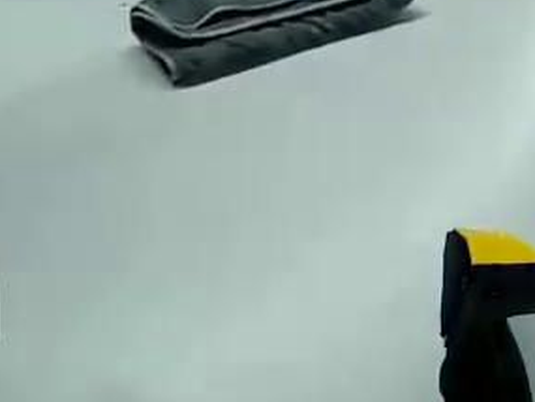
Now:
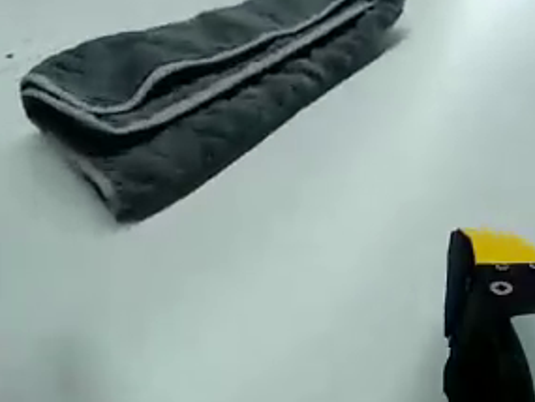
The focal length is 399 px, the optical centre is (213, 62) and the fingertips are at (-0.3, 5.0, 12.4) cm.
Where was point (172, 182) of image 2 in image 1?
[209, 69]
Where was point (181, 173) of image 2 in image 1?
[215, 66]
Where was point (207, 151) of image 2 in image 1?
[234, 57]
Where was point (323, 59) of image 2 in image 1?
[334, 19]
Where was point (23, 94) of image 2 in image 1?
[131, 15]
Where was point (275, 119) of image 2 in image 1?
[284, 49]
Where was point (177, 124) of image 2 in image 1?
[219, 39]
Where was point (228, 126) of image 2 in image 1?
[250, 46]
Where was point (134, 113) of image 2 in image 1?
[196, 29]
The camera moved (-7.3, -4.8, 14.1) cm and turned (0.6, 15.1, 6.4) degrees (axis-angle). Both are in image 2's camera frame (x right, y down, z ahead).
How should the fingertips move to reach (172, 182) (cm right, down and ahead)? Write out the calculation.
In image 1: (209, 69)
Lens distortion: small
Corrected for the turn = (209, 69) rotated by (-0.6, -15.1, -6.4) degrees = (102, 80)
Shift in y = 80 - 182 = -102 px
Pixels from centre = 80 - 62 = 18 px
Depth = (focal length * move down - pixels from centre * move ahead) / shift = (399 * (-4.8) - 18 * 14.1) / (-102) = (-1915.2 - 253.8) / (-102) = -2169 / (-102) = 21.3 cm
Right of the camera ≈ -2.3 cm
Down from the camera ≈ 6.6 cm
Offset = (right, down, depth) - fingertips = (-2.3, 6.6, 21.3) - (-0.3, 5.0, 12.4) = (-2.0, 1.6, 8.9) cm
Between the fingers? no
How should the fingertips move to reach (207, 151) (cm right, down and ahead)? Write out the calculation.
In image 1: (234, 57)
Lens distortion: small
Corrected for the turn = (234, 57) rotated by (-0.6, -15.1, -6.4) degrees = (127, 65)
Shift in y = 65 - 151 = -86 px
Pixels from centre = 65 - 62 = 3 px
Depth = (focal length * move down - pixels from centre * move ahead) / shift = (399 * (-4.8) - 3 * 14.1) / (-86) = (-1915.2 - 42.3) / (-86) = -1957.5 / (-86) = 22.8 cm
Right of the camera = (x - centre x) * depth / focal length = (207 - 213) * 22.8 / 399 = -0.3 cm
Down from the camera = (y - centre y) * depth / focal length = (151 - 62) * 22.8 / 399 = 5.1 cm
Offset = (right, down, depth) - fingertips = (-0.3, 5.1, 22.8) - (-0.3, 5.0, 12.4) = (0.0, 0.1, 10.4) cm
Between the fingers? no
